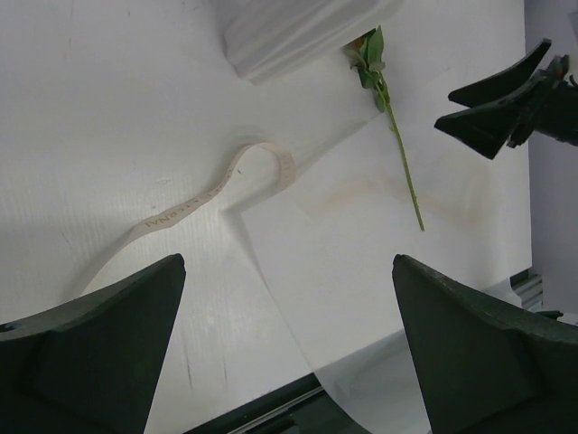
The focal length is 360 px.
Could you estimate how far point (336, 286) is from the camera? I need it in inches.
Somewhere near 19.4 in.

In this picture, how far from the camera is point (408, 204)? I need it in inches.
22.9 in from the camera.

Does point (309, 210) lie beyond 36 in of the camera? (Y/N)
N

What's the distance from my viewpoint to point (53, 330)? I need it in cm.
Maybe 7.1 cm.

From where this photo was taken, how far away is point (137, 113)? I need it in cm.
Approximately 33.2 cm.

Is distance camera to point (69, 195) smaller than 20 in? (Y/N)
Y

